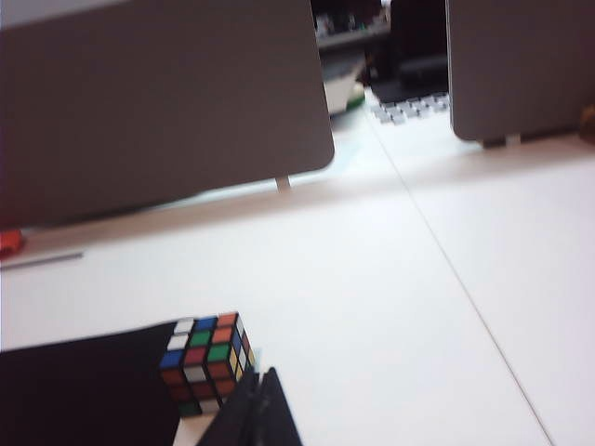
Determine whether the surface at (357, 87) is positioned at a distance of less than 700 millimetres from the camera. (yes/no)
No.
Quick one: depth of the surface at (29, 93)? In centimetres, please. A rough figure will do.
The surface at (29, 93) sits about 67 centimetres away.
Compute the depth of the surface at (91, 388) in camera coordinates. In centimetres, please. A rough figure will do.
Approximately 40 centimetres.
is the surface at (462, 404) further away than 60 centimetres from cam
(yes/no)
No.
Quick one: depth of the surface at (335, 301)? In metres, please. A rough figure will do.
It's roughly 0.45 metres from the lens.
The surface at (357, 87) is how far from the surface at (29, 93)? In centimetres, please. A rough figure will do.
Approximately 79 centimetres.
